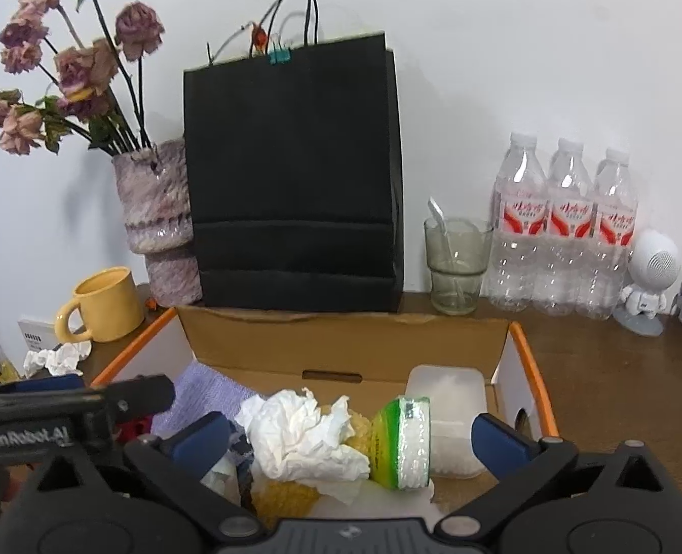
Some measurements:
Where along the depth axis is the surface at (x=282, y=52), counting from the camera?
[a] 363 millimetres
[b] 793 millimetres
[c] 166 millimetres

a

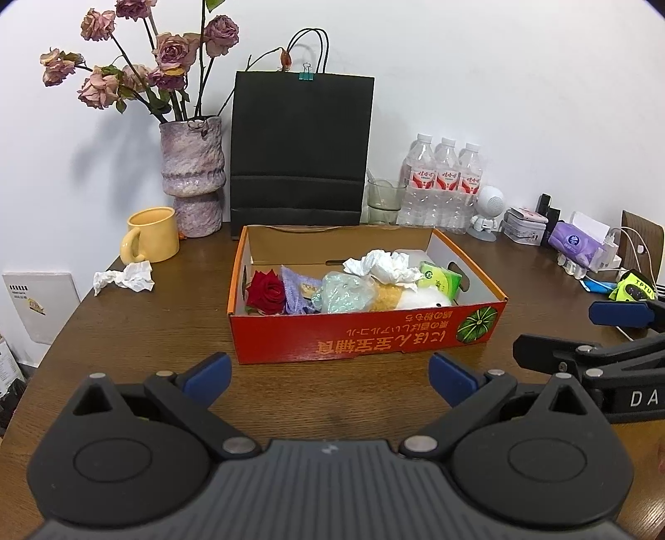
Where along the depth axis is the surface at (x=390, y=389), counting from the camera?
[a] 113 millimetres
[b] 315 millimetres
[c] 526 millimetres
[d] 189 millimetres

b

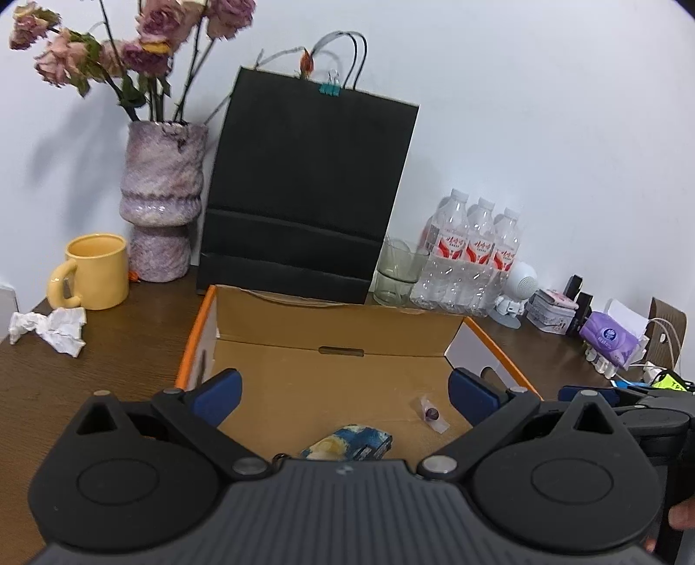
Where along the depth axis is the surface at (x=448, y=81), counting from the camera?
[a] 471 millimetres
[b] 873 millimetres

a

